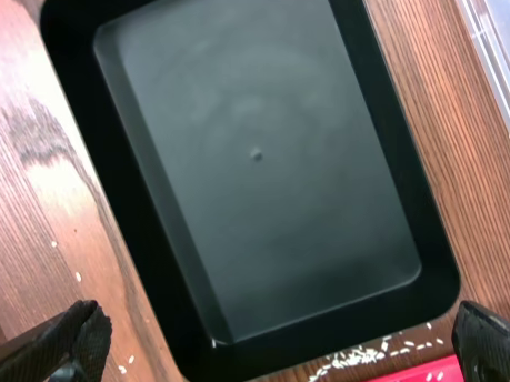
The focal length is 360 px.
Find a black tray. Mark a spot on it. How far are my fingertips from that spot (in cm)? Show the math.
Where the fingertips would meet: pixel (278, 320), depth ≈ 9.5 cm
Black tray: pixel (228, 86), depth ≈ 25.5 cm
Ahead = object depth - fingertip depth = 25.5 - 9.5 = 16.0 cm
Right of the fingertips ≈ -3.7 cm
Down from the fingertips ≈ -10.9 cm
Total distance = sqrt(ahead^2 + right^2 + down^2) = sqrt(16.0^2 + (-3.7)^2 + (-10.9)^2) = 19.7 cm
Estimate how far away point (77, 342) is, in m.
0.082
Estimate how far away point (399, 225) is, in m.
0.257
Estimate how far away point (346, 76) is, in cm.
25.0
